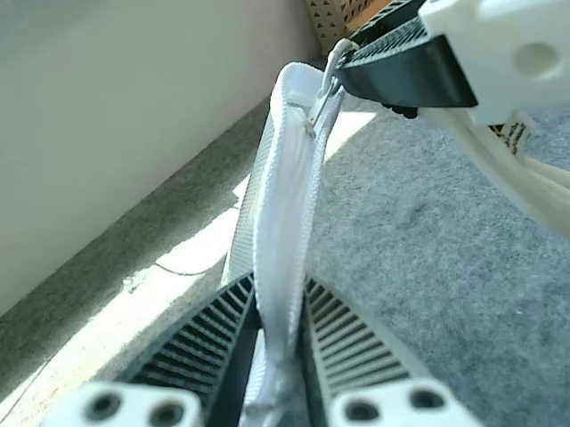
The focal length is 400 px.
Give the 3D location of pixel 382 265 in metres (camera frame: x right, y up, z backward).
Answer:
(0.075, -0.041, -0.310)

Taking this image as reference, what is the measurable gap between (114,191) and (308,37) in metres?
0.349

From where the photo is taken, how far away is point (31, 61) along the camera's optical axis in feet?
1.259

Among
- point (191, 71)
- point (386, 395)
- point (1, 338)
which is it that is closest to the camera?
point (386, 395)

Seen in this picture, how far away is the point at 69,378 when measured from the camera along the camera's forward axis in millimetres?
343

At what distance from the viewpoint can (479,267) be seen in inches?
11.01

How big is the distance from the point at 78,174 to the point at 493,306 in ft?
1.389

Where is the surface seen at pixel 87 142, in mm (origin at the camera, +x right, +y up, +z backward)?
(-217, 77, -444)

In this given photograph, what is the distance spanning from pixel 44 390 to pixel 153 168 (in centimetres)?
26.6

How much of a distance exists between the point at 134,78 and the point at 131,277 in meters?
0.222

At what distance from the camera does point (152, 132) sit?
48.9 centimetres

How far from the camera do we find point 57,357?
0.368 m

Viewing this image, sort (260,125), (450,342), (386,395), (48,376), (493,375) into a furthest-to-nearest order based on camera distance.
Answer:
(260,125)
(48,376)
(450,342)
(493,375)
(386,395)

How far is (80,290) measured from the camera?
0.426m

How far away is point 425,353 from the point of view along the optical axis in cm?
25.1

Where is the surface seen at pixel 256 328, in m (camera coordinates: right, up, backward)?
(-0.008, -0.033, -0.116)

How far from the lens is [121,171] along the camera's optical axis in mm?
481

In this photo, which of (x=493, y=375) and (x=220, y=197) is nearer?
(x=493, y=375)

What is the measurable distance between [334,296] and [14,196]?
0.421 metres

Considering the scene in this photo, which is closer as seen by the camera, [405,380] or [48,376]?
[405,380]

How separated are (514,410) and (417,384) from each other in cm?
18.1

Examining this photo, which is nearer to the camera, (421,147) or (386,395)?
(386,395)

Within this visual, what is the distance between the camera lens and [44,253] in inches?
17.92
